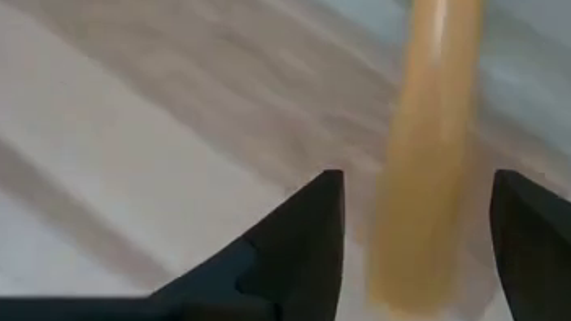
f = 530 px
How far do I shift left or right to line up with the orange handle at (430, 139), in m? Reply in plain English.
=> 0.004 m right.
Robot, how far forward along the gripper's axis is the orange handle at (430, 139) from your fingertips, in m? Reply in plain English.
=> Around 0.005 m to go.
